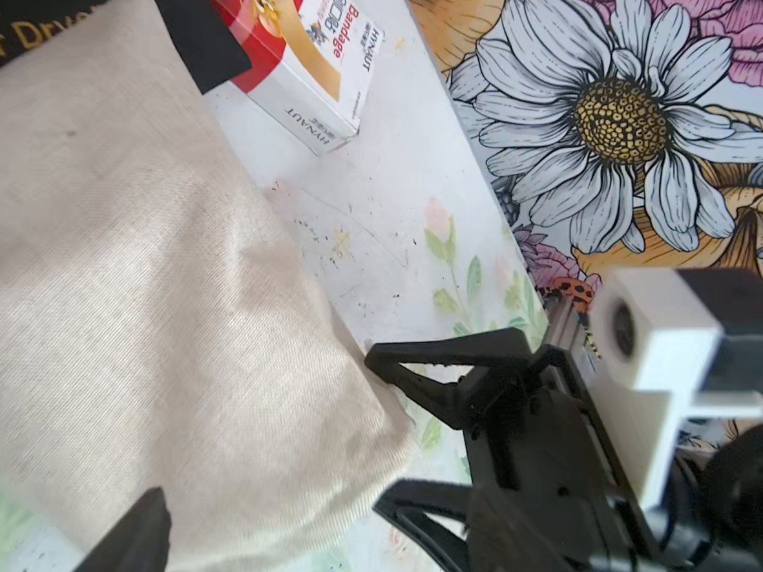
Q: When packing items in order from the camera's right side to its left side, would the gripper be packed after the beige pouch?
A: no
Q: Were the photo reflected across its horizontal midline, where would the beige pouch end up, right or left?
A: left
